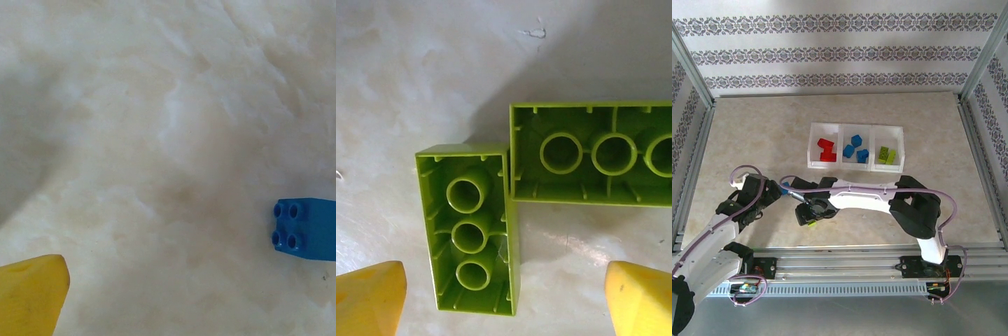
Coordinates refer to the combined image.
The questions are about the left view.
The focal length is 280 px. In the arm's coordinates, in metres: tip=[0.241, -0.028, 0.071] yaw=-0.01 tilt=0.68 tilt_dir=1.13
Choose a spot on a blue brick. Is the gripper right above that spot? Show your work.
Blue brick: at (322, 229)
Spot straight below the gripper: (169, 248)
Offset right in the image ~ 0.074 m
Offset up in the image ~ 0.012 m
Image right, in the arm's axes = (cos(yaw), sin(yaw)) = (cos(-0.01), sin(-0.01)) = (1.000, -0.010)
Image up, in the arm's axes = (-sin(yaw), cos(yaw)) = (0.010, 1.000)
Move = offset right * image right + offset up * image up = 0.074 * (1.000, -0.010) + 0.012 * (0.010, 1.000) = (0.074, 0.011) m
Goal = tip + move = (0.241, -0.028) + (0.074, 0.011) = (0.315, -0.017) m
Length of the move = sqrt(0.074**2 + 0.011**2) = 0.075 m
Lined up (within 0.02 m)? 0.075 >= 0.02, so no
